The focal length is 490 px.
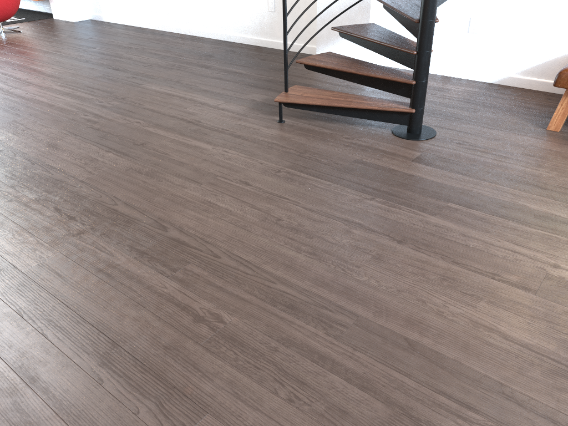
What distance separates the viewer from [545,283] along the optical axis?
200cm

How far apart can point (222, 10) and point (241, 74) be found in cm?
168

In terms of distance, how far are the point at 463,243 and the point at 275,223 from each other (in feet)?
2.92

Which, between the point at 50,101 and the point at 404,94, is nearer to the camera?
the point at 404,94

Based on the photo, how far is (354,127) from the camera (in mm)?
3525

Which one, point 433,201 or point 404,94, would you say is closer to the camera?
point 433,201

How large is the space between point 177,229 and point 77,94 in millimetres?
2630

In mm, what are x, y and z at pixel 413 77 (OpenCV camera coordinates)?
(848, -888, 3219)

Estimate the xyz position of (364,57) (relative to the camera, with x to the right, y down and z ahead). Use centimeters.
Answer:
(77, -150, 473)

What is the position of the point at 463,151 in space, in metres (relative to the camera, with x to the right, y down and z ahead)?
(1.15, -0.39, 3.13)

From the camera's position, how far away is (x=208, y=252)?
7.36 ft

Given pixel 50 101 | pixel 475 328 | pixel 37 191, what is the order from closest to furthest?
pixel 475 328 → pixel 37 191 → pixel 50 101

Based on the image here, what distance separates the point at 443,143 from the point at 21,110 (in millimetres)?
3331

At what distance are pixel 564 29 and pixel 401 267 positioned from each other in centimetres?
296

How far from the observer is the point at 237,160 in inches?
122

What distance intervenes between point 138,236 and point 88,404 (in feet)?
3.15

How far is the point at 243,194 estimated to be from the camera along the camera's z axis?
8.88ft

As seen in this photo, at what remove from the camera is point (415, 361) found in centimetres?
167

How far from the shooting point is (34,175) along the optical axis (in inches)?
118

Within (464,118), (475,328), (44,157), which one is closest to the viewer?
(475,328)

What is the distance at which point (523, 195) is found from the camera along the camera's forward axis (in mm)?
2625

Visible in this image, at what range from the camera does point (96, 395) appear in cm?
158
